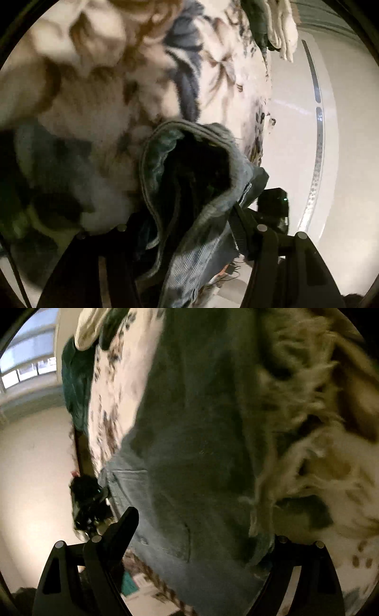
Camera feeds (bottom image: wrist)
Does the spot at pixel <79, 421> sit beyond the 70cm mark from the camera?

Yes.

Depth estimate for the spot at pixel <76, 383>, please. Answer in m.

0.621m.

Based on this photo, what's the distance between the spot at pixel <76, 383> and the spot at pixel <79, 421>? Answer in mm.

462mm.

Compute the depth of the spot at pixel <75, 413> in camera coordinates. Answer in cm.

89.0cm.

